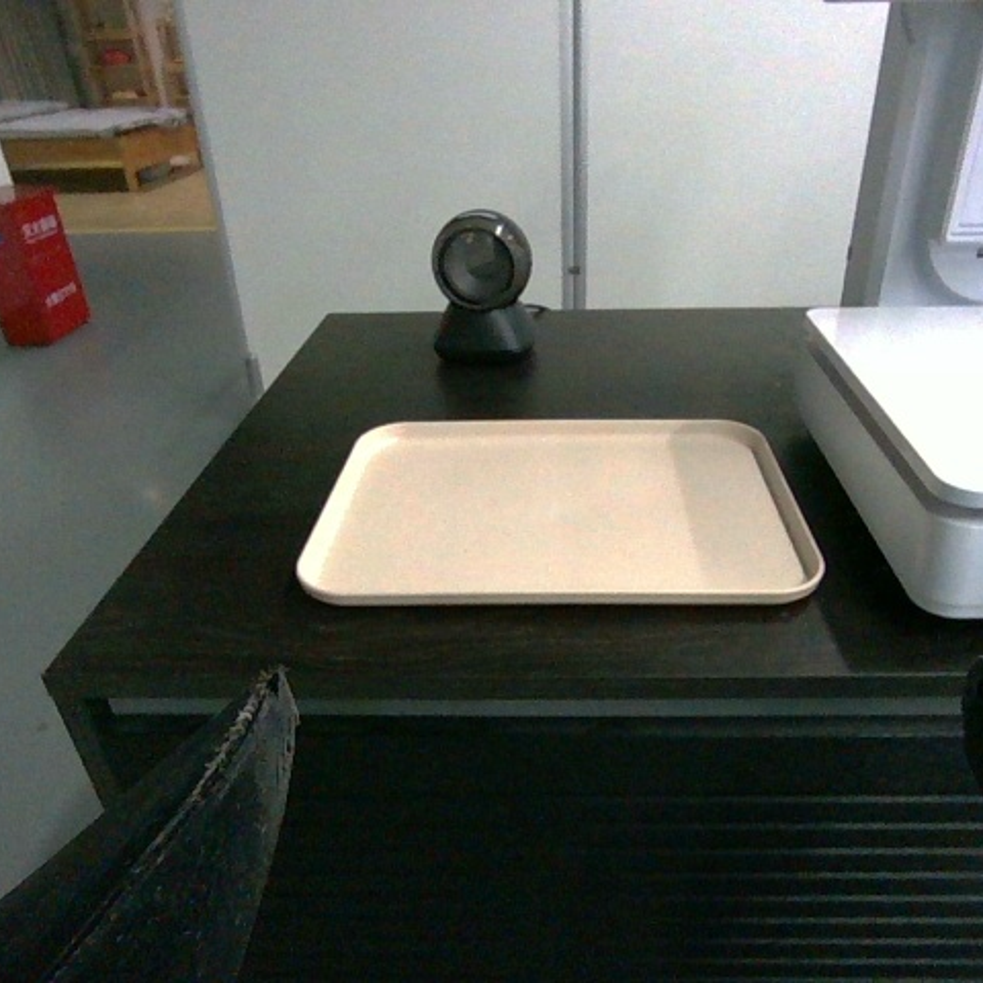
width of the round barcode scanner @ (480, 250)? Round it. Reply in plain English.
I'd put it at 8 centimetres.
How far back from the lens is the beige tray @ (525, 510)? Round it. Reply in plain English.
Depth: 55 centimetres.
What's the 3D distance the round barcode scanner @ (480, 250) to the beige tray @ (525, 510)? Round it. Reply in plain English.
I get 31 centimetres.
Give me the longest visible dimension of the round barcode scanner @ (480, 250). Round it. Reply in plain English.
around 14 centimetres
